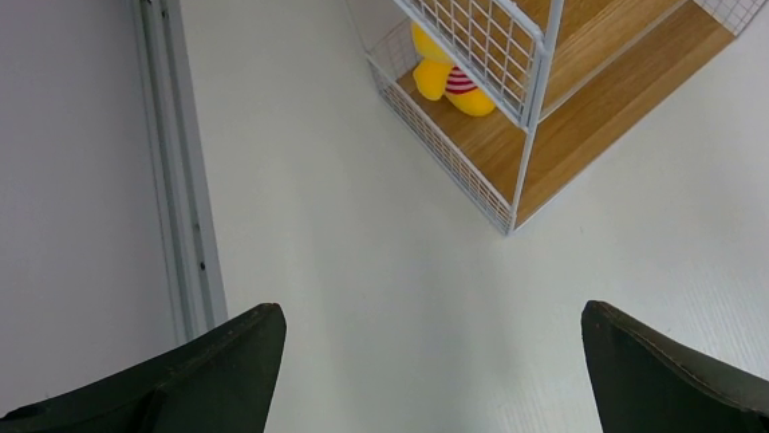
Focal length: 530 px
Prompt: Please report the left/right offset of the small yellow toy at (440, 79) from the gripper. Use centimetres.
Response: right: 0.7

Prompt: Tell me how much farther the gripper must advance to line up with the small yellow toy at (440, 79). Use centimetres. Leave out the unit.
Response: 30.9

